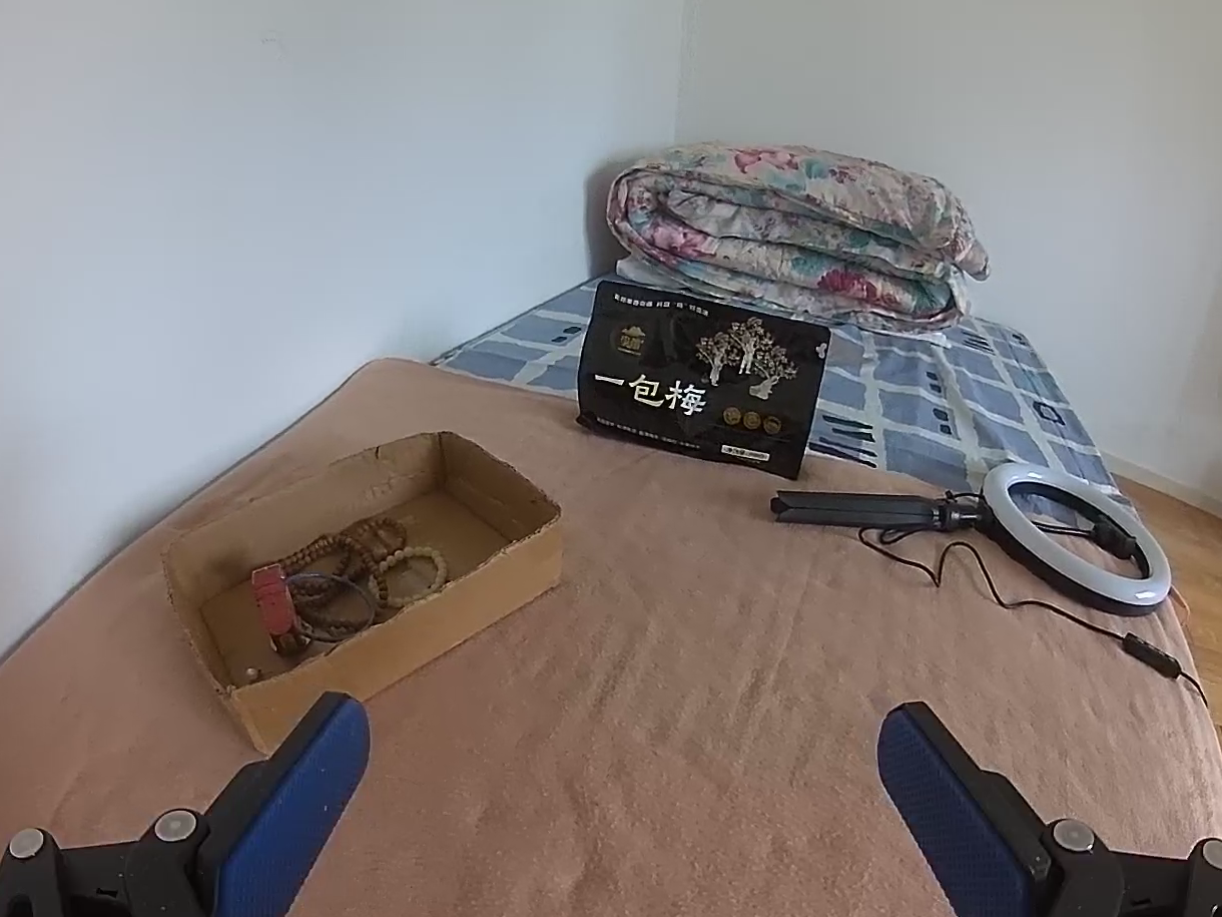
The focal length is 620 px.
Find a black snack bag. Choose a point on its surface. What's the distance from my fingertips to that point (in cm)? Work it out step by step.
Where the fingertips would meet: pixel (622, 687), depth ≈ 12.9 cm
Black snack bag: pixel (693, 375), depth ≈ 58.5 cm
Forward = object depth − fingertip depth = 58.5 − 12.9 = 45.6 cm
Right of the fingertips ≈ 7.3 cm
Down from the fingertips ≈ -17.5 cm
Distance = √(forward² + right² + down²) = √(45.6² + 7.3² + (-17.5)²) = 49.4 cm
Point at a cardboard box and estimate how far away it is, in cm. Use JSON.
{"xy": [460, 502], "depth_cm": 51.7}
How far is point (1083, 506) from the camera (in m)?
0.593
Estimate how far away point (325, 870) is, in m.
0.259
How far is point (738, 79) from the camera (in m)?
1.286
